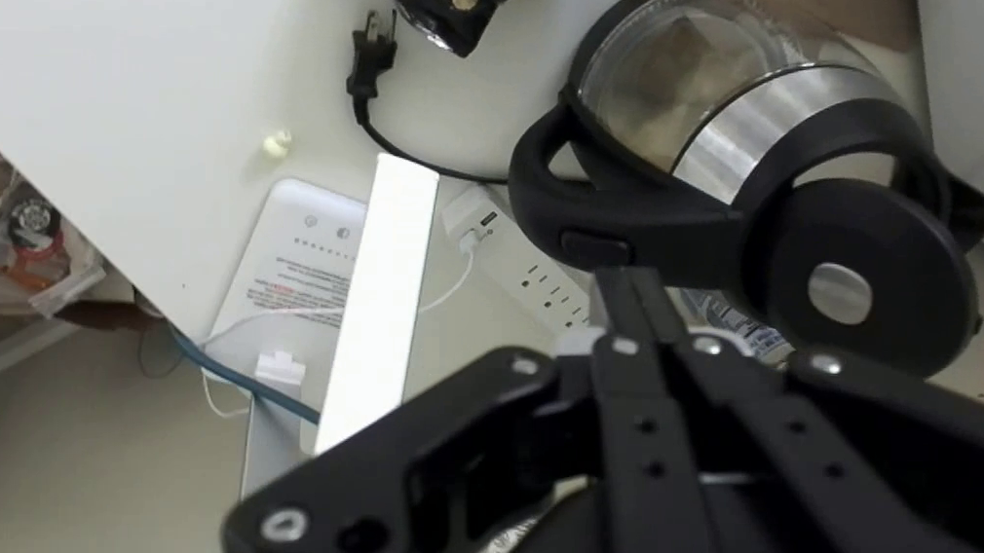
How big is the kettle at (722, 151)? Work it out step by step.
Actual size ≈ 23.4 cm
Edge pixels: (560, 93), (975, 243)
Size in pixels = sqrt((975 - 560)^2 + (243 - 93)^2) = 441 px
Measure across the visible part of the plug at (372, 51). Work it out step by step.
Actual size ≈ 5.3 cm
Edge pixels: (366, 99), (378, 13)
Size in pixels = sqrt((378 - 366)^2 + (99 - 13)^2) = 87 px
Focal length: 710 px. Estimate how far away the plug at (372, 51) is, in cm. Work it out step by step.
Distance = focal length * actual size / size in pixels = 710 * 5.3 / 87 = 43.3 cm
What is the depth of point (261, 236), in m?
0.499
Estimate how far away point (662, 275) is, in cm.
32.6
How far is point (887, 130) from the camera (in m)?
0.305
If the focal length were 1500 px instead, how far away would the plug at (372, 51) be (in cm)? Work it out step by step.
Distance = focal length * actual size / size in pixels = 1500 * 5.3 / 87 = 91.4 cm
